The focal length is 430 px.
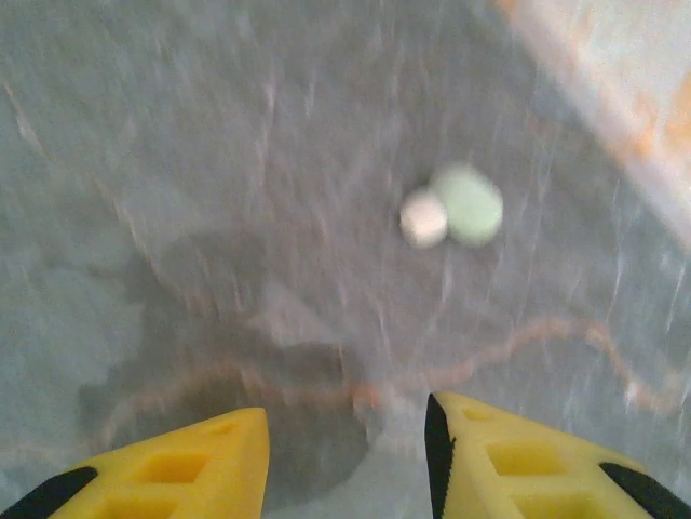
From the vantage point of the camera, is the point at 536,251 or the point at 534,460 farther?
the point at 536,251

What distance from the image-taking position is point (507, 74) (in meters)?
0.129

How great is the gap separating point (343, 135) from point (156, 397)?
7.8 cm

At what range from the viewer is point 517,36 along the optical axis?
13.0 centimetres

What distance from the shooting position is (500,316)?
124 mm

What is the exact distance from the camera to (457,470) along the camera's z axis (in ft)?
0.221

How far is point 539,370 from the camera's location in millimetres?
127

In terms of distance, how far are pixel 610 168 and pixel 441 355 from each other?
0.284 ft

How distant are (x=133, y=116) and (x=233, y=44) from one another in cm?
3.0

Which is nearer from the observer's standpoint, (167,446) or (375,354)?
(167,446)

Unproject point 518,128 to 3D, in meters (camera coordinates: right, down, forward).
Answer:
(0.055, -0.040, 0.129)

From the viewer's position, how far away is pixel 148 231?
97mm

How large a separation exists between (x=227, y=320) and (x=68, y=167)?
1.91 inches

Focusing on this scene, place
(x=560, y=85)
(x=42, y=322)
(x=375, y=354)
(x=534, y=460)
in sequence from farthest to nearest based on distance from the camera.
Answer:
(x=560, y=85) > (x=375, y=354) > (x=42, y=322) > (x=534, y=460)

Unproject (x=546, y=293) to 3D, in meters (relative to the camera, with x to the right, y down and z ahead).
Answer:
(0.063, 0.010, 0.129)

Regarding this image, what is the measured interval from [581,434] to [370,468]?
0.231ft

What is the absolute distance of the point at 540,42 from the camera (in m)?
0.133

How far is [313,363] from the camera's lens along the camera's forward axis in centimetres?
10.7

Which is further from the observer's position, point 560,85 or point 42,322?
point 560,85

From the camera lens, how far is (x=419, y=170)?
0.118 metres

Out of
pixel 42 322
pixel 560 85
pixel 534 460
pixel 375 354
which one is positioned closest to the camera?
pixel 534 460

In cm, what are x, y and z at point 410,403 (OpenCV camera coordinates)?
(1.9, 3.9, 11.4)

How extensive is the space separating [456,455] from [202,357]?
6.0 centimetres
